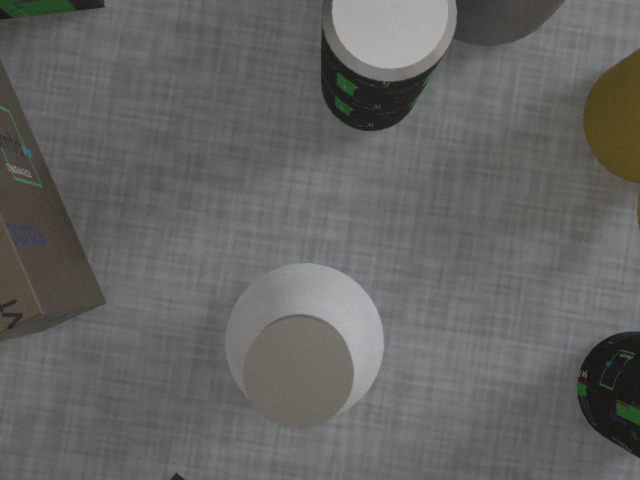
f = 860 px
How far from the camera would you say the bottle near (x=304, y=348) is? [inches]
9.2 in.
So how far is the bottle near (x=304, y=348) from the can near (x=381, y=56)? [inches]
5.7 in.
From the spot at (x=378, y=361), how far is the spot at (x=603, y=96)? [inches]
8.0 in.
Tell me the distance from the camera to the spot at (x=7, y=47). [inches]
18.4 in.
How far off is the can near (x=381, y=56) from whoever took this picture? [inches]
13.1 in.
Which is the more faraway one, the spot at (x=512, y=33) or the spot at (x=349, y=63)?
The spot at (x=512, y=33).
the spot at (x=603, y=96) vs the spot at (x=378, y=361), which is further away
The spot at (x=603, y=96).
